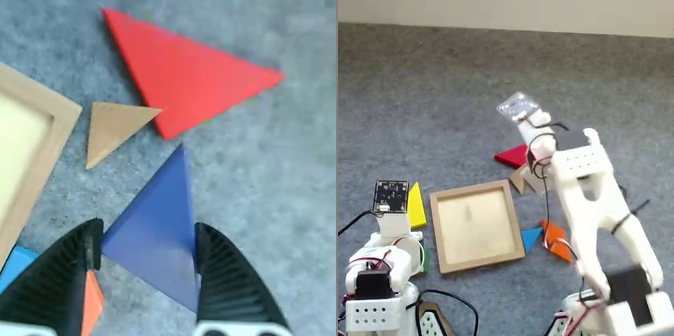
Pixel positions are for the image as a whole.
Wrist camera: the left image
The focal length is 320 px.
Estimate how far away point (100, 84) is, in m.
0.160
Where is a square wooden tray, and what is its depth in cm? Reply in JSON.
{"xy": [56, 116], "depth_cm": 15.4}
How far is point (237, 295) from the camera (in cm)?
8.7
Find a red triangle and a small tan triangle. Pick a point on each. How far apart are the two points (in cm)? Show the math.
Red triangle: at (188, 73), depth ≈ 15.7 cm
Small tan triangle: at (113, 127), depth ≈ 15.7 cm
Gap in the image plane ≈ 4.5 cm
Depth gap = 15.7 - 15.7 = 0.0 cm
Total distance = √(gap in the image plane² + depth gap²) = √(4.5² + 0.0²) = 4.5 cm
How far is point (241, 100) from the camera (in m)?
0.164
